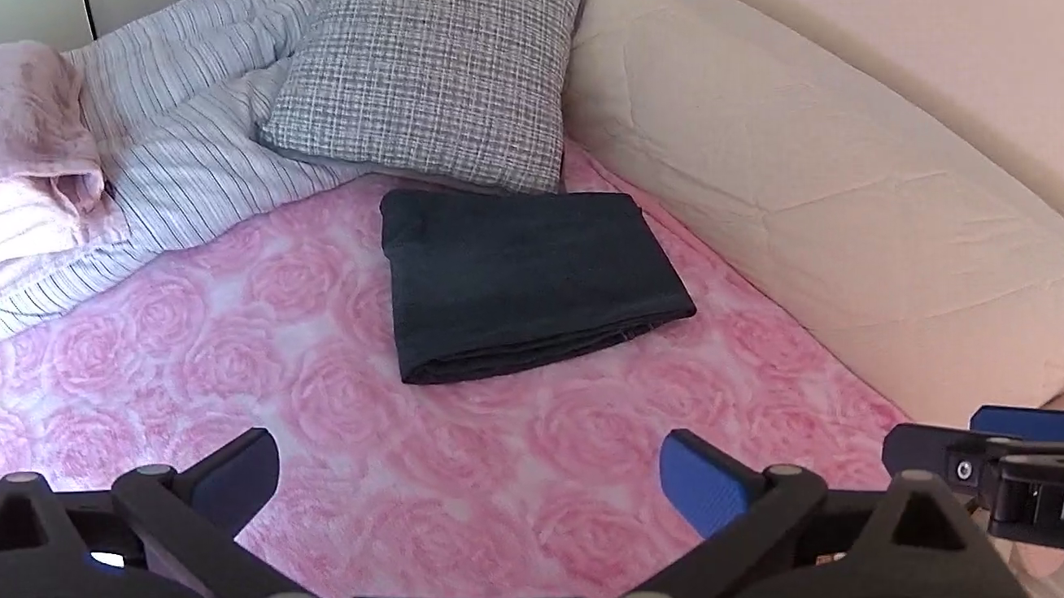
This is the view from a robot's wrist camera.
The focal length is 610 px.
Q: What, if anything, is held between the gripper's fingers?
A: The gripper isn't holding anything.
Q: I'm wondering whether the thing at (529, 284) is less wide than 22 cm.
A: No.
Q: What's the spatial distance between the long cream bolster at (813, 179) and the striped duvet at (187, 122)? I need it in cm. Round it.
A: 80 cm.
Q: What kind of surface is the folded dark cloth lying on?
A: It is lying on a bed with a pink, rose-patterned cover.
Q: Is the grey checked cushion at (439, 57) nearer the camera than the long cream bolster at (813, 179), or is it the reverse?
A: The long cream bolster.
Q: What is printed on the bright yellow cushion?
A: The cushion isn't yellow; it's grey and checked.
